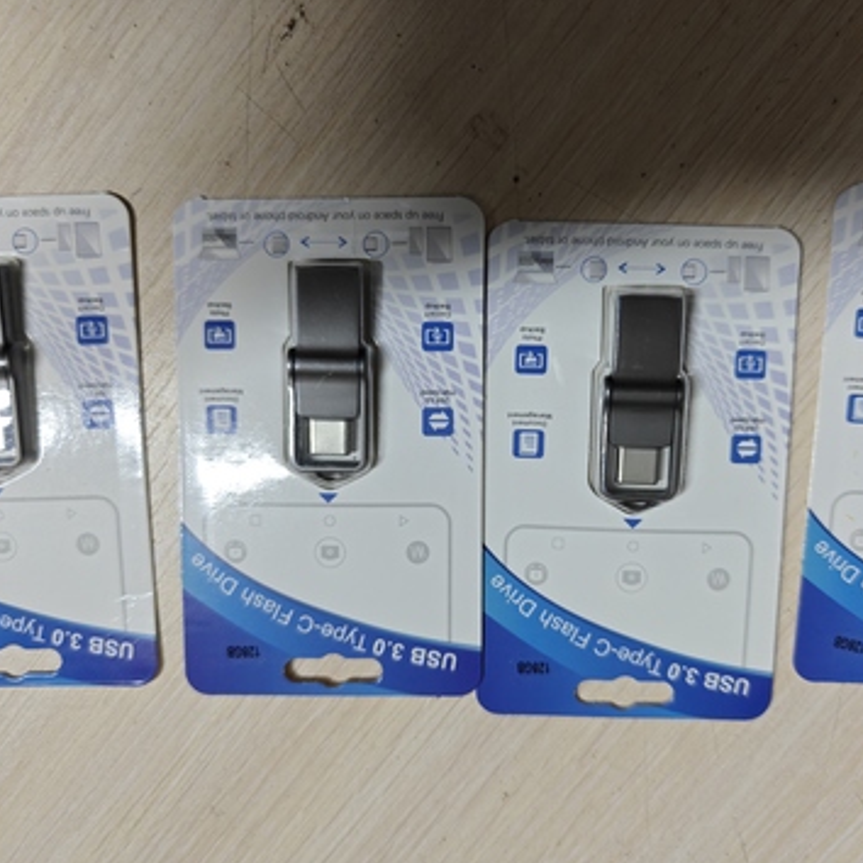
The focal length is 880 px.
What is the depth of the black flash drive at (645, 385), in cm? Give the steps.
Opposite edges: (643, 287), (637, 510)
True size ~ 4.9 cm
Size in the image = sqrt((643 - 637)**2 + (510 - 287)**2) = 223 px
Distance from the camera = focal length * true size / size in the image = 880 * 4.9 / 223 = 19.3 cm
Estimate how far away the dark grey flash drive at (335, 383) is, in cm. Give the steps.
Opposite edges: (328, 259), (332, 482)
True size ~ 4.8 cm
Size in the image = sqrt((332 - 328)**2 + (482 - 259)**2) = 223 px
Distance from the camera = focal length * true size / size in the image = 880 * 4.8 / 223 = 18.9 cm
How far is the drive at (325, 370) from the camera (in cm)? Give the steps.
Opposite edges: (331, 260), (329, 482)
True size ~ 4.8 cm
Size in the image = sqrt((331 - 329)**2 + (482 - 260)**2) = 222 px
Distance from the camera = focal length * true size / size in the image = 880 * 4.8 / 222 = 19.0 cm
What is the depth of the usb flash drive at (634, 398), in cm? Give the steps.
Opposite edges: (644, 288), (638, 510)
True size ~ 4.8 cm
Size in the image = sqrt((644 - 638)**2 + (510 - 288)**2) = 222 px
Distance from the camera = focal length * true size / size in the image = 880 * 4.8 / 222 = 19.0 cm
